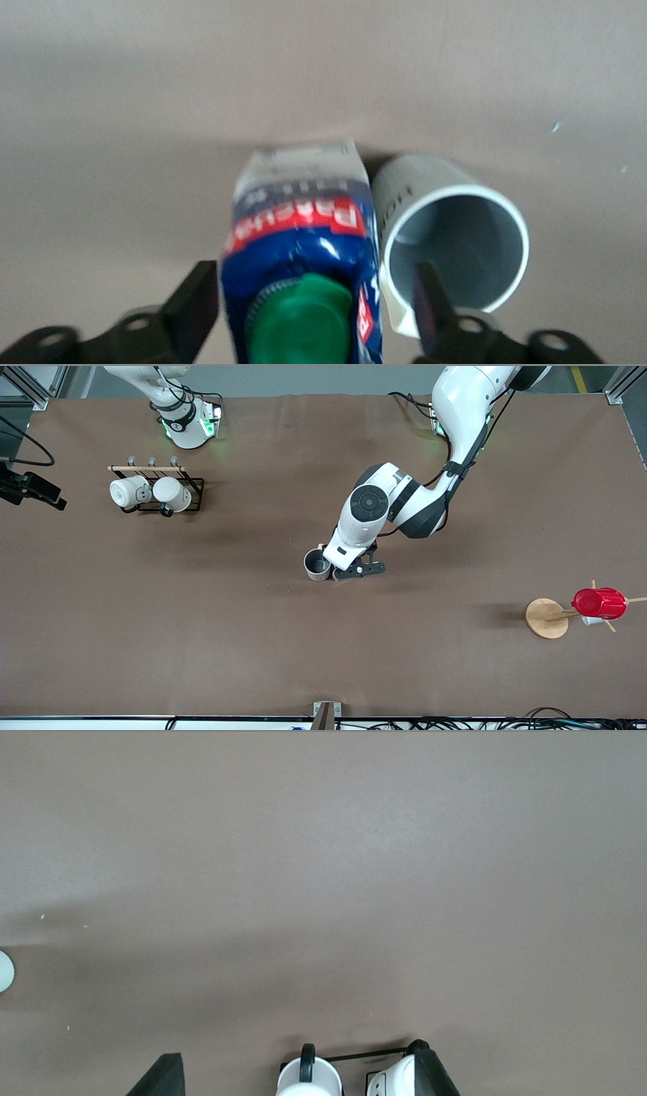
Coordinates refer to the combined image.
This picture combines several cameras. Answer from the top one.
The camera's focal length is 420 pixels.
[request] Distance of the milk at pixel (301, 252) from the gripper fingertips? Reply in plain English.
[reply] Straight-line range from the fingertips to the milk at pixel (301, 252): 1.0 inches.
